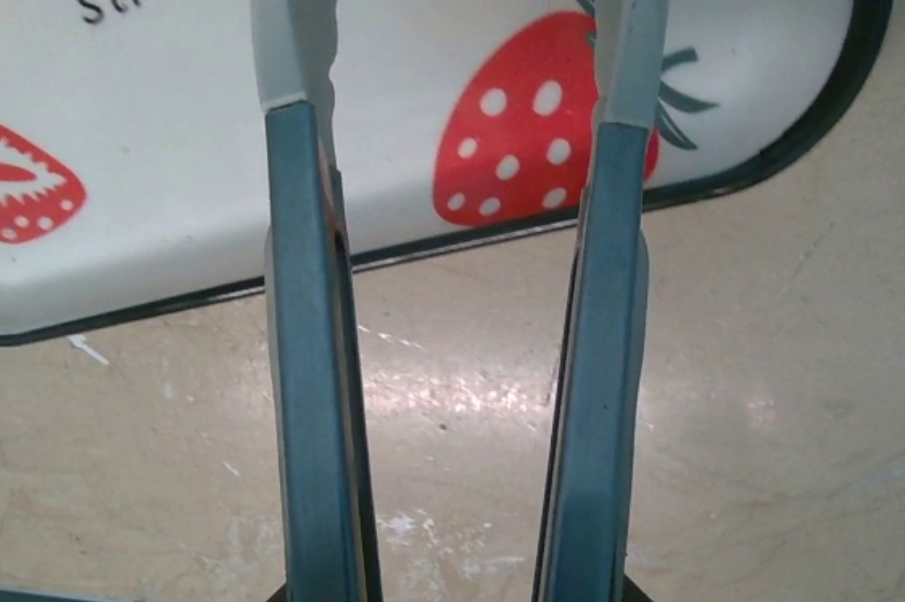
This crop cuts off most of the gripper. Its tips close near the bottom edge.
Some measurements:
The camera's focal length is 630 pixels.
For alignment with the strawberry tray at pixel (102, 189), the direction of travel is left.
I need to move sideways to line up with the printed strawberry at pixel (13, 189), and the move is 6.8 in to the left.
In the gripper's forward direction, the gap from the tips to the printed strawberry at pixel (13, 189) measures 7.0 in.
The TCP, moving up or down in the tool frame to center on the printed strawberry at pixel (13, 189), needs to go 1.1 in up.
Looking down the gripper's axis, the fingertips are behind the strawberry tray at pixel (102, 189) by 6.7 in.
